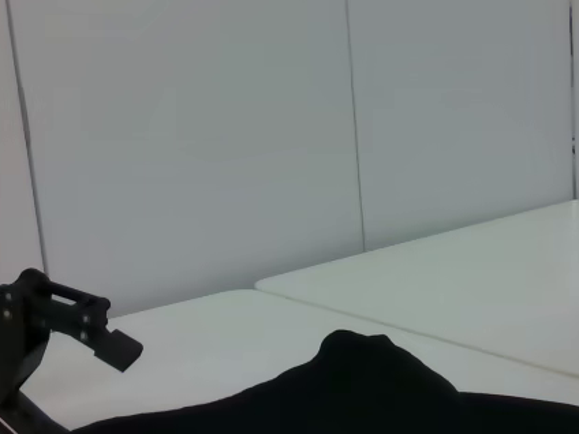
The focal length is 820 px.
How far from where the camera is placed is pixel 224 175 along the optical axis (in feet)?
2.914

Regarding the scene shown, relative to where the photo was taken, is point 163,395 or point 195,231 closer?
point 163,395

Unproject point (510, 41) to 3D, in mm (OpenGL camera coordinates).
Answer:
(295, 235, -1098)

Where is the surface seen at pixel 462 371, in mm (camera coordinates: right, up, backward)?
(120, -108, -576)

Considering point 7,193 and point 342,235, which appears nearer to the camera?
point 7,193

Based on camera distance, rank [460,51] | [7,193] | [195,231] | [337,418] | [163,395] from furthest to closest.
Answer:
[460,51]
[195,231]
[7,193]
[163,395]
[337,418]

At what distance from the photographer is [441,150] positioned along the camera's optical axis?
1.058 metres

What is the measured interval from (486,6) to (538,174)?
0.835ft

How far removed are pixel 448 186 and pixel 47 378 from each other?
0.599 m

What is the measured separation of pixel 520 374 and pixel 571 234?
18.88 inches

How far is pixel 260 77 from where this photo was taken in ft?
2.937

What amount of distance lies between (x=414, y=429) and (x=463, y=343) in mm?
165

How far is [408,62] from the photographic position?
1.008 meters

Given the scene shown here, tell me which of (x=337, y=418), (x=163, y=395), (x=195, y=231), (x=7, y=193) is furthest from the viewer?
(x=195, y=231)

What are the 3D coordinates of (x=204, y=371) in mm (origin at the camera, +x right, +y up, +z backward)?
(-64, -117, -633)

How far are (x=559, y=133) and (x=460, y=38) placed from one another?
236mm

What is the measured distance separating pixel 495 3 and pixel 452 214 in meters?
0.282

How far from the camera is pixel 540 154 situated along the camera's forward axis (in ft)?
3.810

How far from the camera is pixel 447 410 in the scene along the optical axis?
50.9 cm

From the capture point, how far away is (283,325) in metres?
0.733

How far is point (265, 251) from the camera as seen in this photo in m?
0.930

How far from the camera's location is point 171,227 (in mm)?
861
